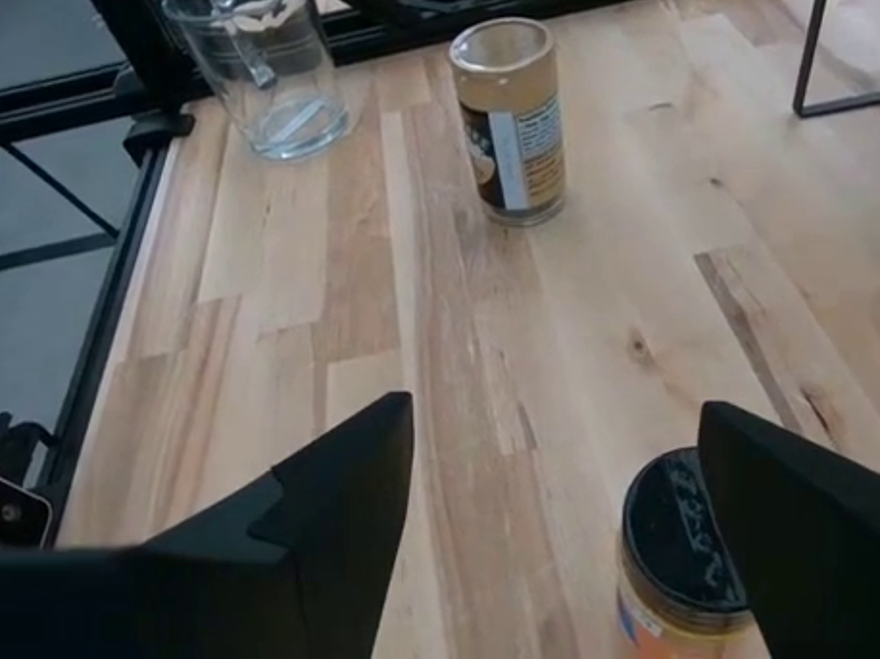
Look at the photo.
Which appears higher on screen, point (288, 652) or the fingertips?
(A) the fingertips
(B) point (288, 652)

A

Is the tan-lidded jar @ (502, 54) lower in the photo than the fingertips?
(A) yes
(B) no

B

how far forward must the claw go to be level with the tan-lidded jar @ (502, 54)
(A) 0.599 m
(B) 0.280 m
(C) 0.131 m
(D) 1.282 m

B

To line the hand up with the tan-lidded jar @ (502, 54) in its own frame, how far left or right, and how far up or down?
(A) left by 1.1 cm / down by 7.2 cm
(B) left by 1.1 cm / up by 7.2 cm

B

